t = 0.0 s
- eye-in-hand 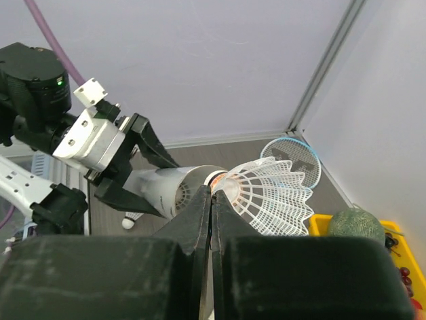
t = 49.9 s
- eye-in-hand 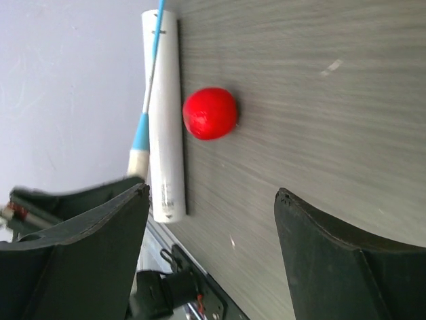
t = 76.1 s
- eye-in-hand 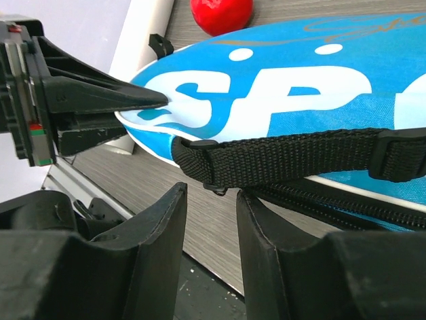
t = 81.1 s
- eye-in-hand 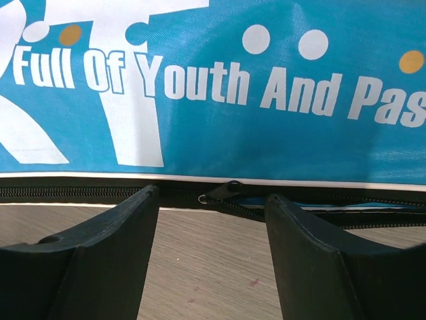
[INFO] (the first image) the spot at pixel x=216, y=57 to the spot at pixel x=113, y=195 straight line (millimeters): 551
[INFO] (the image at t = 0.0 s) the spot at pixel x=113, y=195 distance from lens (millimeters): 278
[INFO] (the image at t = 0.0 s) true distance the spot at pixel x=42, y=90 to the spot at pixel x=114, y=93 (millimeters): 474
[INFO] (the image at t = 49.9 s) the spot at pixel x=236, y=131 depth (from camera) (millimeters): 396
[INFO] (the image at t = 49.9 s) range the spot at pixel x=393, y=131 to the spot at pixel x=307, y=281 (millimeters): 187
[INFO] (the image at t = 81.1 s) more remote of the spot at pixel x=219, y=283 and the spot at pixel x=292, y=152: spot at pixel x=219, y=283
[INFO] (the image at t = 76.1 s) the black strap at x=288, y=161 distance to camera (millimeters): 115
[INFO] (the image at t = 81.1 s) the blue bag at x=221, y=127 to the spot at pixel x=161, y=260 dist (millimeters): 200
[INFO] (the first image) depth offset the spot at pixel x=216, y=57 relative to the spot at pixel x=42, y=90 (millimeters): 461
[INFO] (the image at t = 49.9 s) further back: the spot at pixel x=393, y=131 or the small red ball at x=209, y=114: small red ball at x=209, y=114
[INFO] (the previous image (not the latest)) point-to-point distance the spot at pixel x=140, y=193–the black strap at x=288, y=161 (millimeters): 313
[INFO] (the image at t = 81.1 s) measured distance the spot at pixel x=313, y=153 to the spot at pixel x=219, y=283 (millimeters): 175
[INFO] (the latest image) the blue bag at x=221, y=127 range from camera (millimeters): 127
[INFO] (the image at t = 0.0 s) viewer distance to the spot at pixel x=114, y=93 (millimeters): 706
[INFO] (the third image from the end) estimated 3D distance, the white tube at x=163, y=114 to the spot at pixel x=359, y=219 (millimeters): 362
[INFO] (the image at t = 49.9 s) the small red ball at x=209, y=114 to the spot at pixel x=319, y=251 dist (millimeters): 284
